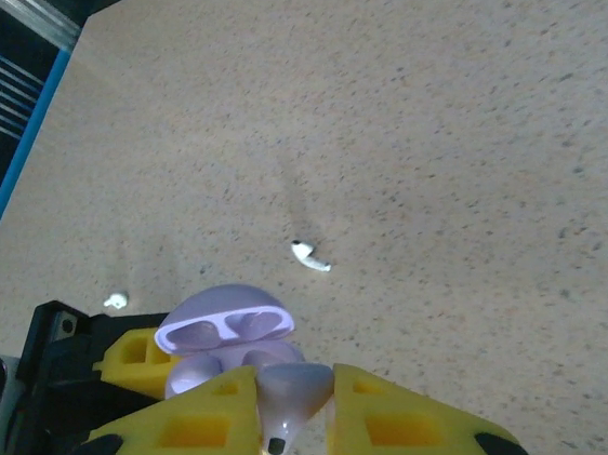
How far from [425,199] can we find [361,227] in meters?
0.045

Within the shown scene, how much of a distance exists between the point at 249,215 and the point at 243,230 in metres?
0.013

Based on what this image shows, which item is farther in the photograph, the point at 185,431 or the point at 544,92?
the point at 544,92

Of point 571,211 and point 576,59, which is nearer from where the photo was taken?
point 571,211

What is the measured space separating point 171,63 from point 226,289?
1.458 ft

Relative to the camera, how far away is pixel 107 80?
58.6 centimetres

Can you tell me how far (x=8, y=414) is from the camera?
0.156 meters

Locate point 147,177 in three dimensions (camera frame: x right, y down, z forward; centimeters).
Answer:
(-16.6, -5.3, 44.4)

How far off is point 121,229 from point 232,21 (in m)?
0.258

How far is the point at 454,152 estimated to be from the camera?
27.0 centimetres

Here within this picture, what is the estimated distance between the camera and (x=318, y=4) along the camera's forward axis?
1.298 ft

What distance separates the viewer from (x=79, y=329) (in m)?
0.190

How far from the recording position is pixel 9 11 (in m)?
0.694

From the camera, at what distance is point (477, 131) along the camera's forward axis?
26.8 centimetres

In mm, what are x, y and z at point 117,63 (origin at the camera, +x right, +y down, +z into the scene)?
(-265, -234, 592)

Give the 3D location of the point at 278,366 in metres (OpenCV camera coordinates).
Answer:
(-0.005, 0.029, 0.087)

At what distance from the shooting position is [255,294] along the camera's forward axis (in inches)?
5.51

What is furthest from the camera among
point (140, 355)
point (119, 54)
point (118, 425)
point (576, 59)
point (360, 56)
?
point (119, 54)

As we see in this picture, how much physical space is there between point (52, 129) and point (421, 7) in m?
0.565

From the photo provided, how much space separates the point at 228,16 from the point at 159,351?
1.399 feet

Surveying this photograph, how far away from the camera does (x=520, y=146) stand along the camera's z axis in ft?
0.820

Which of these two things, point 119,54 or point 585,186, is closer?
point 585,186

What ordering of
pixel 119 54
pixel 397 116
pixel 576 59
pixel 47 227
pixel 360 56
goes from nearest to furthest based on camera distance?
pixel 576 59 → pixel 397 116 → pixel 360 56 → pixel 47 227 → pixel 119 54
